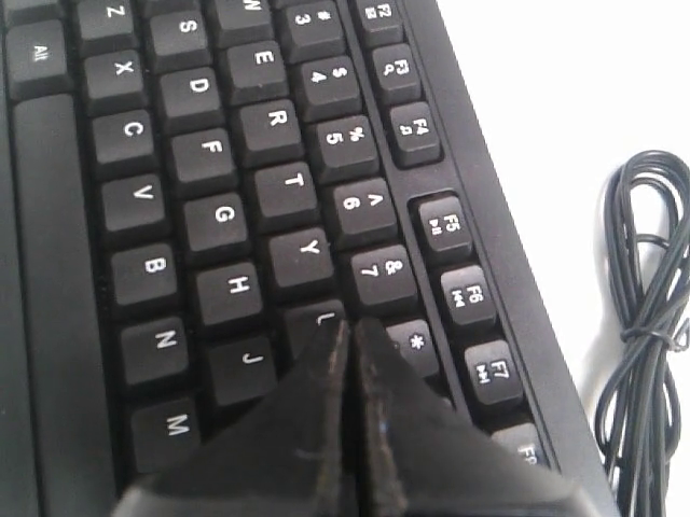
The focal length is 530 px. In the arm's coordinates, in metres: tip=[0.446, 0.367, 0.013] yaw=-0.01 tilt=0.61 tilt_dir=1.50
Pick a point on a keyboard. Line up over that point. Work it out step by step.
Keyboard: at (216, 163)
Going straight down, the gripper lands at: (348, 385)
Gap right in the picture ~ -0.037 m
Gap up in the picture ~ 0.056 m
Picture right, in the arm's axes = (cos(yaw), sin(yaw)) = (cos(-0.01), sin(-0.01)) = (1.000, -0.010)
Picture up, in the arm's axes = (-sin(yaw), cos(yaw)) = (0.010, 1.000)
Move = gap right * picture right + gap up * picture up = -0.037 * (1.000, -0.010) + 0.056 * (0.010, 1.000) = (-0.036, 0.056) m
Target = tip + move = (0.446, 0.367) + (-0.036, 0.056) = (0.410, 0.423) m
Length of the move = sqrt((-0.036)**2 + 0.056**2) = 0.067 m
Lined up to begin with (within 0.02 m)? 0.067 >= 0.02, so no
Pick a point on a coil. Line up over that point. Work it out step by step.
Coil: at (645, 324)
Going straight down, the gripper lands at: (348, 385)
Gap right in the picture ~ 0.084 m
Gap up in the picture ~ 0.018 m
Picture right, in the arm's axes = (cos(yaw), sin(yaw)) = (cos(-0.01), sin(-0.01)) = (1.000, -0.010)
Picture up, in the arm's axes = (-sin(yaw), cos(yaw)) = (0.010, 1.000)
Move = gap right * picture right + gap up * picture up = 0.084 * (1.000, -0.010) + 0.018 * (0.010, 1.000) = (0.084, 0.017) m
Target = tip + move = (0.446, 0.367) + (0.084, 0.017) = (0.530, 0.384) m
Length of the move = sqrt(0.084**2 + 0.017**2) = 0.086 m
Lined up to begin with (within 0.02 m)? 0.086 >= 0.02, so no
